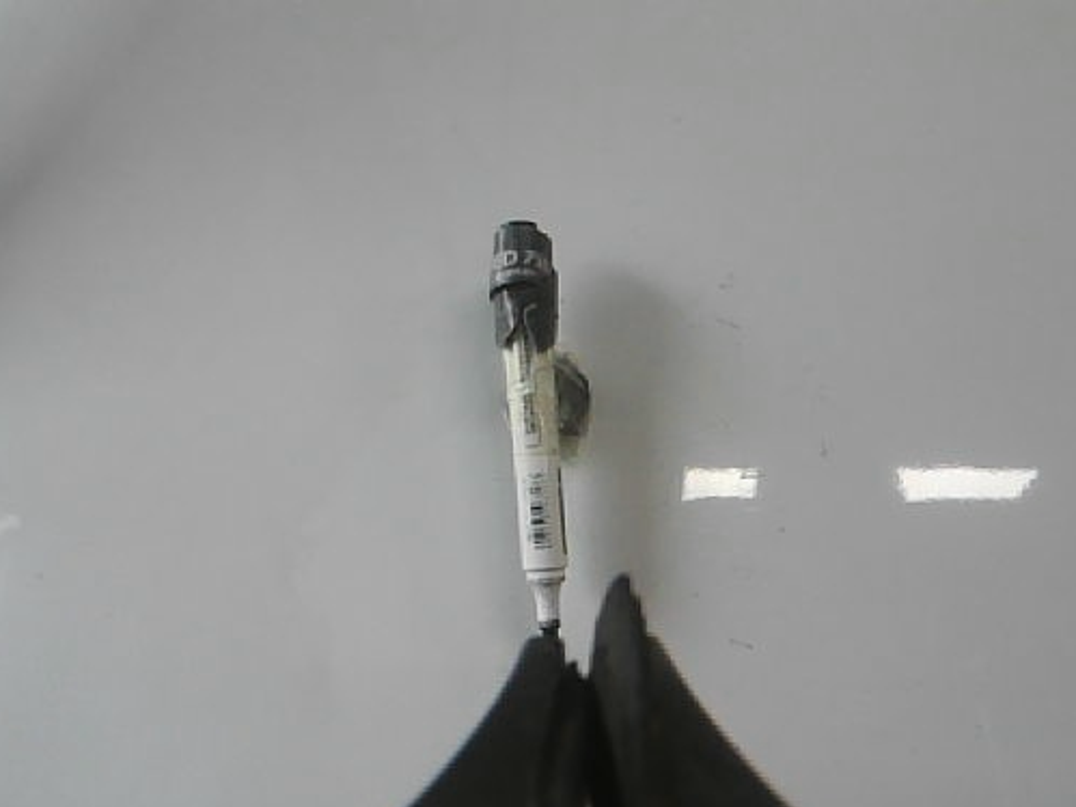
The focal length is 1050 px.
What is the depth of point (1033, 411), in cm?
35.9
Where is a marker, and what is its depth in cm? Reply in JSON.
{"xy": [520, 270], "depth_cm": 27.8}
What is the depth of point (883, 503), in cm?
35.8
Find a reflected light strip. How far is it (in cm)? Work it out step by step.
Position in the image: (919, 484)
Endpoints: (898, 484), (1031, 484)
Apparent size = 1031 − 898 = 133 px
Actual size ≈ 4.4 cm
Distance from the camera = focal length × actual size ÷ apparent size = 1050 × 4.4 ÷ 133 = 34.7 cm
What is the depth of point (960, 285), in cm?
36.5
